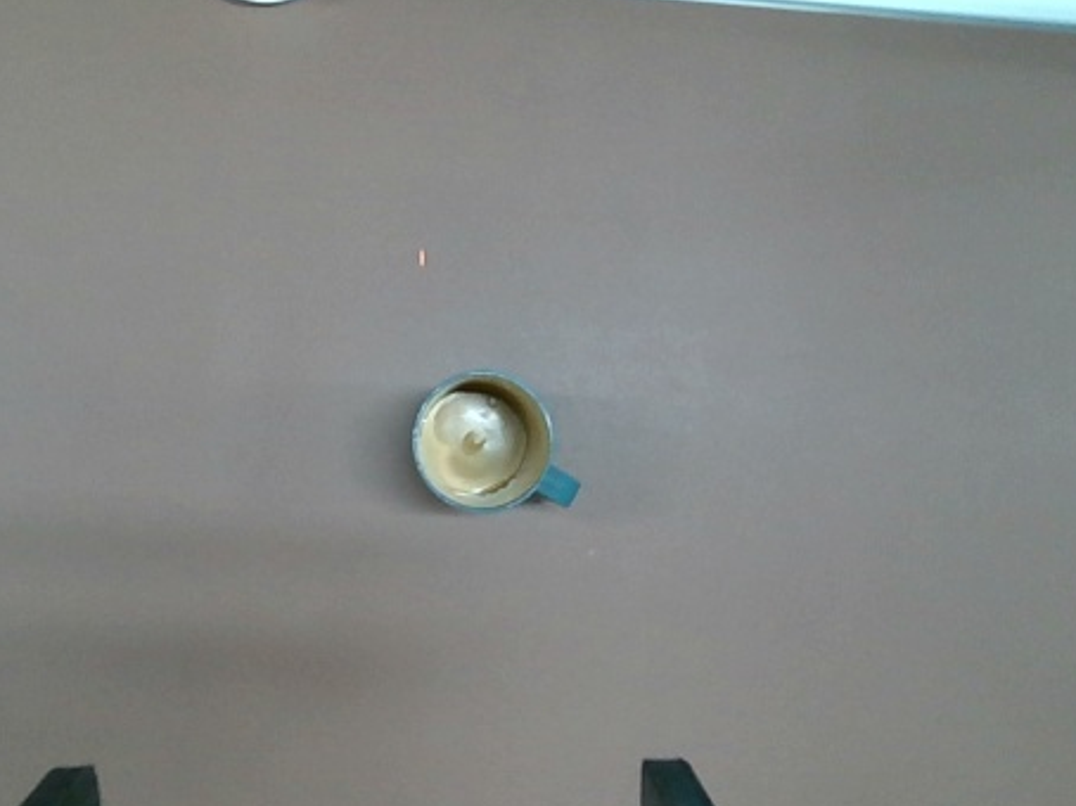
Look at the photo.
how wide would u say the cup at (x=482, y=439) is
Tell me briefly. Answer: My estimate is 93 millimetres.
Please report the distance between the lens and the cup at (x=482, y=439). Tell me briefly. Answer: That's 617 millimetres.
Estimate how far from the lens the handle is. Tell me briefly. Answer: Estimated at 600 millimetres.
